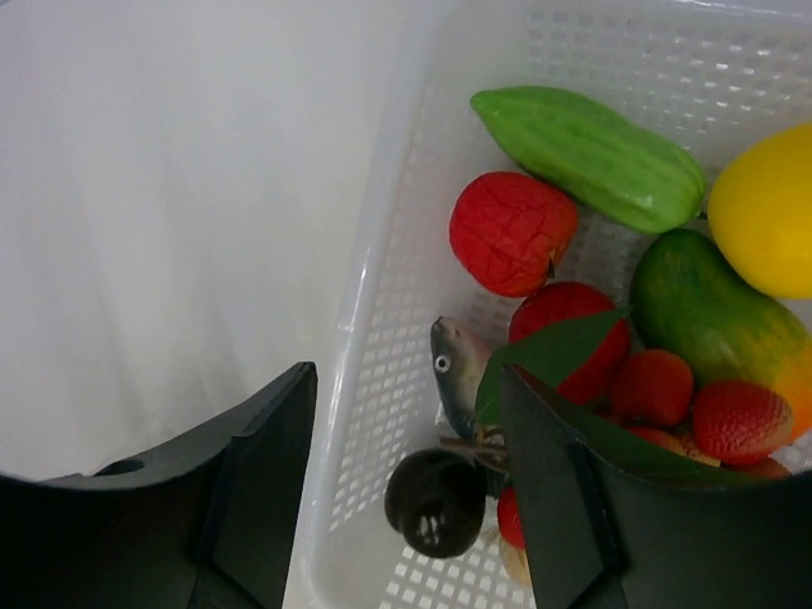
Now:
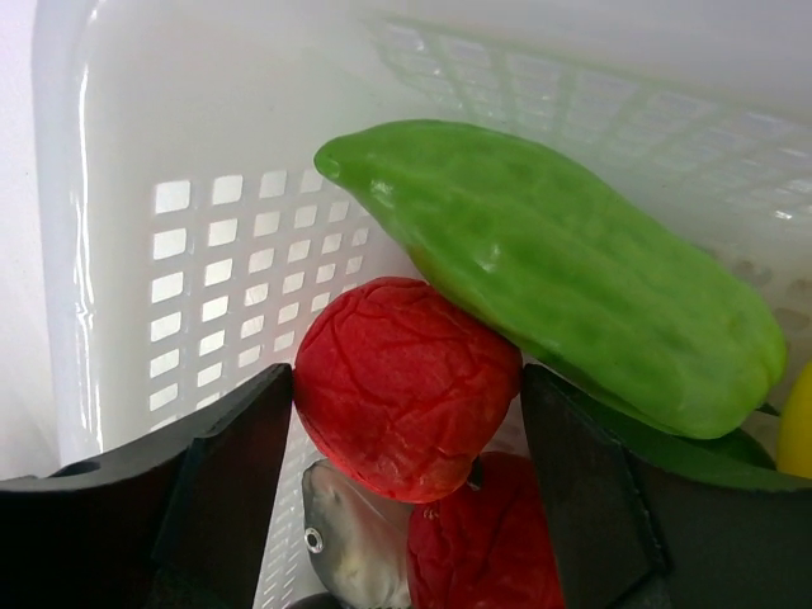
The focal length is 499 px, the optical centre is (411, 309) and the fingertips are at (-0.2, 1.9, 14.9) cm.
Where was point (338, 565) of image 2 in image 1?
[462, 373]
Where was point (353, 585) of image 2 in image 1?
[471, 387]
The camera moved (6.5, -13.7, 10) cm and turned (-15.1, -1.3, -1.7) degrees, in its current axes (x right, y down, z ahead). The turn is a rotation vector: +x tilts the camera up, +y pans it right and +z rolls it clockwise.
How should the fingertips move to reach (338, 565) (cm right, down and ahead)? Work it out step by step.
In image 1: (462, 373)
Lens distortion: small
With the camera's turn undone = (462, 373) rotated by (15.1, 1.3, 1.7) degrees = (474, 242)
Parallax in y = 242 − 565 = -323 px
Pixels from centre = 242 − 309 = -67 px
Depth = (focal length × move down − pixels from centre × move ahead) ÷ parallax = (499 × (-13.7) − (-67) × 10) ÷ (-323) = (-6836.3 − (-670)) ÷ (-323) = -6166.3 ÷ (-323) = 19.1 cm
Right of the camera = (x − centre x) × depth ÷ focal length = (338 − 411) × 19.1 ÷ 499 = -2.8 cm
Down from the camera = (y − centre y) × depth ÷ focal length = (565 − 309) × 19.1 ÷ 499 = 9.8 cm
Offset = (right, down, depth) − fingertips = (-2.8, 9.8, 19.1) − (-0.2, 1.9, 14.9) = (-2.6, 7.9, 4.2) cm
Between the fingers? no
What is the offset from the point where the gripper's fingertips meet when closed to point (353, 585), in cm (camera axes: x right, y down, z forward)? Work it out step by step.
In image 1: (471, 387)
Lens distortion: small
With the camera's turn undone = (471, 387) rotated by (15.1, 1.3, 1.7) degrees = (482, 257)
Parallax in y = 257 − 585 = -328 px
Pixels from centre = 257 − 309 = -52 px
Depth = (focal length × move down − pixels from centre × move ahead) ÷ parallax = (499 × (-13.7) − (-52) × 10) ÷ (-328) = (-6836.3 − (-520)) ÷ (-328) = -6316.3 ÷ (-328) = 19.3 cm
Right of the camera = (x − centre x) × depth ÷ focal length = (353 − 411) × 19.3 ÷ 499 = -2.2 cm
Down from the camera = (y − centre y) × depth ÷ focal length = (585 − 309) × 19.3 ÷ 499 = 10.7 cm
Offset = (right, down, depth) − fingertips = (-2.2, 10.7, 19.3) − (-0.2, 1.9, 14.9) = (-2.0, 8.8, 4.4) cm
Between the fingers? no
